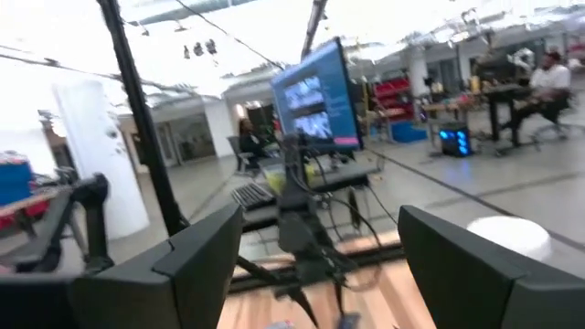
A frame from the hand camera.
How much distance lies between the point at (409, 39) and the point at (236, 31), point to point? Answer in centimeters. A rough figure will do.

295

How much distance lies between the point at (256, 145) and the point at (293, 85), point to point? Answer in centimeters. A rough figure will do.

352

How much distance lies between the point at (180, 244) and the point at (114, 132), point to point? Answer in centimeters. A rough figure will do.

496

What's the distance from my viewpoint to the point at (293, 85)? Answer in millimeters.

1437

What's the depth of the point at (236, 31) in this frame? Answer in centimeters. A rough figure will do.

483

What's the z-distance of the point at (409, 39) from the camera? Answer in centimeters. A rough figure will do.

509

